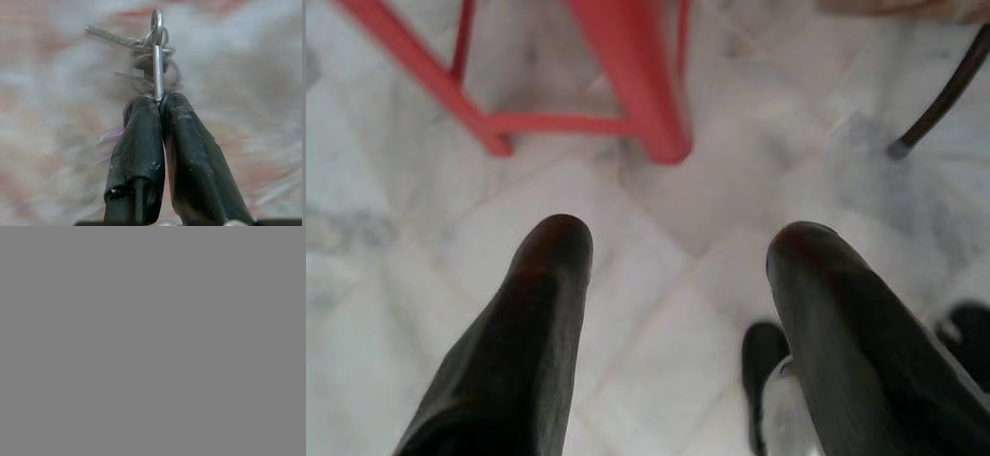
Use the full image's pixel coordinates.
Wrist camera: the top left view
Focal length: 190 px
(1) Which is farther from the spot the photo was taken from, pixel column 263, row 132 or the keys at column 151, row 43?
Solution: pixel column 263, row 132
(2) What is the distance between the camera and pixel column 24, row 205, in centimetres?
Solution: roughly 24.2cm
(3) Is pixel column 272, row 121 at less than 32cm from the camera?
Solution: yep
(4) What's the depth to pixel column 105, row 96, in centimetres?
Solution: roughly 15.7cm
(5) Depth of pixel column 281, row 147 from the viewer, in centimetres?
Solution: roughly 21.1cm
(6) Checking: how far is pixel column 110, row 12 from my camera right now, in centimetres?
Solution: roughly 12.2cm
